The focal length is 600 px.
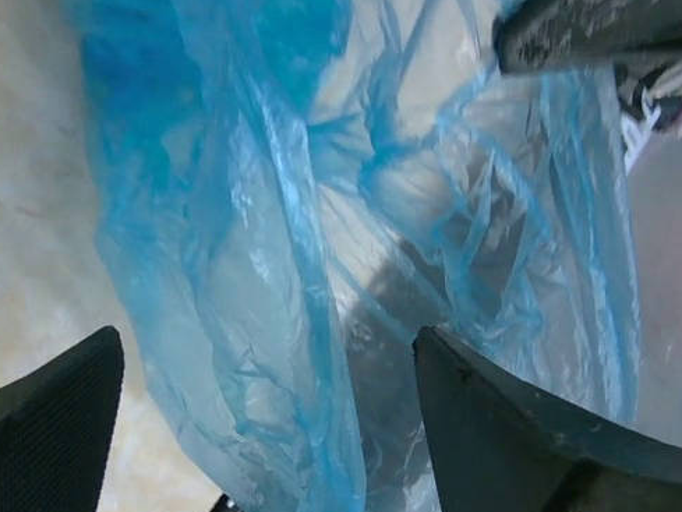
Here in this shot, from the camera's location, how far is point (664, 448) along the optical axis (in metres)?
0.08

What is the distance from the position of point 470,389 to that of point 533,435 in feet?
0.08

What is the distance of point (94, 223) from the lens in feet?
0.86

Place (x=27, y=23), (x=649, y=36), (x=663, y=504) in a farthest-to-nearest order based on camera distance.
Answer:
(x=27, y=23)
(x=649, y=36)
(x=663, y=504)

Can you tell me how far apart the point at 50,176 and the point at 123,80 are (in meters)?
0.05

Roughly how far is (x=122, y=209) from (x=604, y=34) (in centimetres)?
19.5

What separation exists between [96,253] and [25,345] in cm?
5.1

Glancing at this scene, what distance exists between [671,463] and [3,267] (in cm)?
24.7

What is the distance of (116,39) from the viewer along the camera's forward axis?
0.811 feet

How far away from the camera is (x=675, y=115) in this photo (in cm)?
50.4

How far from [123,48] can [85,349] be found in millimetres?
169

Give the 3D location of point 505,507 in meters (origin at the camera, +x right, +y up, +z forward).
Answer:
(0.025, -0.039, 0.096)

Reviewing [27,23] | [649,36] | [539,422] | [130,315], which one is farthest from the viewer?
[130,315]

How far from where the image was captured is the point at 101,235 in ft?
0.86

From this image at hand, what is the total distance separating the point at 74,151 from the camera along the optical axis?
253 mm

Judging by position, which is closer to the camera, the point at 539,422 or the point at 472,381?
the point at 539,422

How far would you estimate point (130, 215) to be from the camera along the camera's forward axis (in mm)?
258

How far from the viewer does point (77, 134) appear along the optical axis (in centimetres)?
25.3

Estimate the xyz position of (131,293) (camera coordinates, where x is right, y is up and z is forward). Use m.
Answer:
(-0.097, -0.017, 0.268)

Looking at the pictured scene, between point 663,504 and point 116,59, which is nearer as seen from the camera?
point 663,504

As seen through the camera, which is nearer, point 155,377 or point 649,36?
point 649,36

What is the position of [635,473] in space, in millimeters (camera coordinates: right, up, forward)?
(30, -23, 66)

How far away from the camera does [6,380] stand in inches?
9.69
